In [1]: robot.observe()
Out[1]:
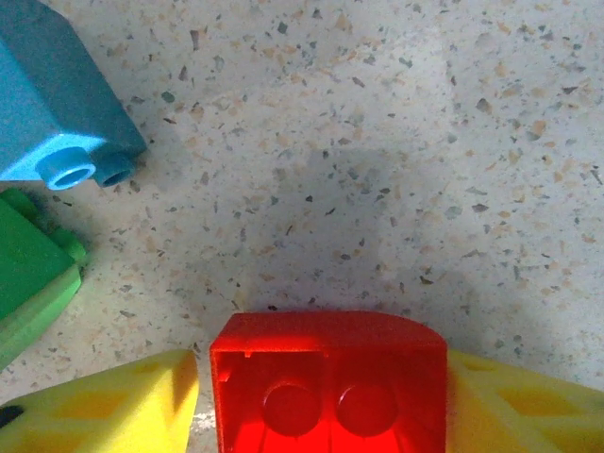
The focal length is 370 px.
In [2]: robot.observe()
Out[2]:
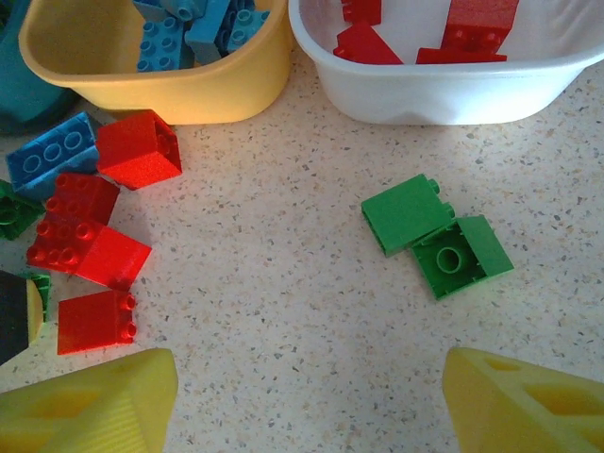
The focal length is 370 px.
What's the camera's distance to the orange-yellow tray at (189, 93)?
approx. 206 millimeters

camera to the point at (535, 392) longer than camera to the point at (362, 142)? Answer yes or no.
no

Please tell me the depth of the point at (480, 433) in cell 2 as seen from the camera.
approx. 76 millimeters

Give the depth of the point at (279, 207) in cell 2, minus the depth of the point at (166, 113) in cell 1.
135 millimeters

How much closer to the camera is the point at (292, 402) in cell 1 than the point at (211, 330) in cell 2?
140 millimeters

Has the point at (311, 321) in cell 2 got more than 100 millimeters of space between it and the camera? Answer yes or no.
yes

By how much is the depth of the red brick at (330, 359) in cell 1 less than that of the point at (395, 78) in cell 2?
94 millimeters

